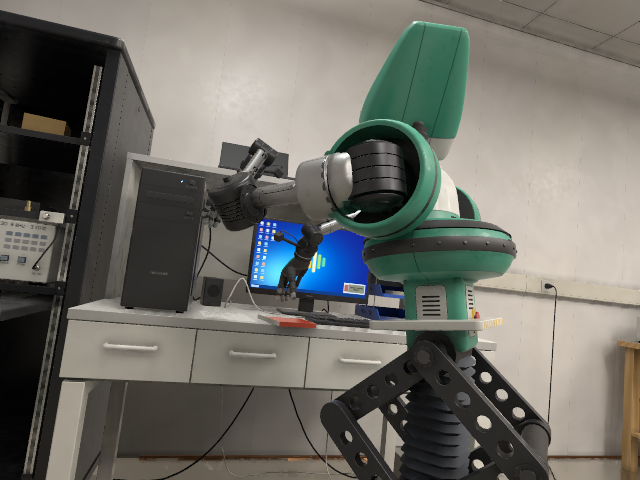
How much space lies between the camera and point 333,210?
2.184 feet

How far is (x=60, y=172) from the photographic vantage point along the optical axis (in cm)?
186.8

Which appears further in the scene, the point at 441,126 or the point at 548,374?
the point at 548,374

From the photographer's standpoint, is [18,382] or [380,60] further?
[380,60]

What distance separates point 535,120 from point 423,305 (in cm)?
262.9

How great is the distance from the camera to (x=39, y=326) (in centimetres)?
180.4

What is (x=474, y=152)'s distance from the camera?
8.782 feet

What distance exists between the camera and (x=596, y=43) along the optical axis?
2.913m

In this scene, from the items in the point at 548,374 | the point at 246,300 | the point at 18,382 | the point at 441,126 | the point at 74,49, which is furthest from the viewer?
the point at 548,374

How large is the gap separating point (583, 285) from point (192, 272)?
2673 millimetres

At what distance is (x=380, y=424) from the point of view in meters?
2.380

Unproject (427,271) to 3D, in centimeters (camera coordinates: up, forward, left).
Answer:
(-5.3, 68.9, -18.2)

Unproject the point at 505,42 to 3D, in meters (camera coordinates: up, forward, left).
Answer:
(1.358, 2.804, -1.275)

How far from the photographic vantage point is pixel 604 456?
9.042 ft

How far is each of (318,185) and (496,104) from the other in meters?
2.550

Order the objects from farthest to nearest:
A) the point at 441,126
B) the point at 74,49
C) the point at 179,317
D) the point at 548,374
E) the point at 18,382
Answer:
the point at 548,374 > the point at 18,382 > the point at 74,49 > the point at 179,317 > the point at 441,126

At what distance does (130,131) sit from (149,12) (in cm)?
108.4

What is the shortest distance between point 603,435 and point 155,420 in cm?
288.8

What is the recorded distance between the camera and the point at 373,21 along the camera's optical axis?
255.5cm

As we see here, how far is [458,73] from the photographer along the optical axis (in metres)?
0.818

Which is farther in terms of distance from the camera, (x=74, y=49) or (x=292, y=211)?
(x=292, y=211)

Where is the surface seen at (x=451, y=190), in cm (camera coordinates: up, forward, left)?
(9.6, 79.2, -25.5)

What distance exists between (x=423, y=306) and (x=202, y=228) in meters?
0.893
